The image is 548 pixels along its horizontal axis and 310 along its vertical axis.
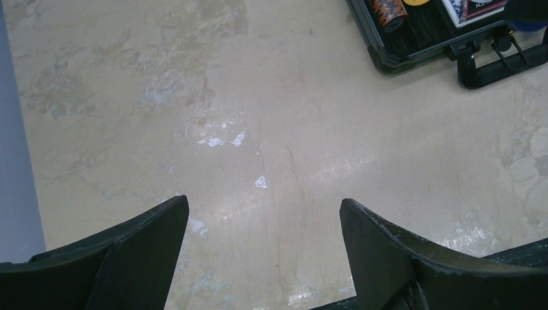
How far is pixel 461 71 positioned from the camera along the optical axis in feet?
1.186

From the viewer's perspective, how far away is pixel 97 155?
1.389 ft

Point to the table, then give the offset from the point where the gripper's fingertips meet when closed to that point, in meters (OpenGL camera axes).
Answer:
(258, 97), offset (-0.020, 0.111, -0.262)

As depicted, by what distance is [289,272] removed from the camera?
1.229 feet

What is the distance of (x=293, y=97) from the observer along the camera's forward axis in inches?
15.97

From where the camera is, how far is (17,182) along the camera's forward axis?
0.420m

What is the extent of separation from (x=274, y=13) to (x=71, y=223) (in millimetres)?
442

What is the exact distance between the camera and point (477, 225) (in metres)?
0.359

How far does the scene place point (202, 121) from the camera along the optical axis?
0.414 metres

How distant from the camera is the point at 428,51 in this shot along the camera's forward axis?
34.6cm

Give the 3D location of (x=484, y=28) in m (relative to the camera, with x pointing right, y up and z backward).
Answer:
(0.258, 0.158, -0.342)

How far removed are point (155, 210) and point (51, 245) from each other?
0.425 m

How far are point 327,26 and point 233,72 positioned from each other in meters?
0.157

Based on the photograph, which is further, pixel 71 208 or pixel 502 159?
pixel 71 208

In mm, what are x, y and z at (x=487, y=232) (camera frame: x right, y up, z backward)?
(272, -98, -357)

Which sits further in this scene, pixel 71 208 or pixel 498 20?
pixel 71 208

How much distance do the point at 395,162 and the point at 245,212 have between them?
0.217 metres

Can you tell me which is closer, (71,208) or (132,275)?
(132,275)
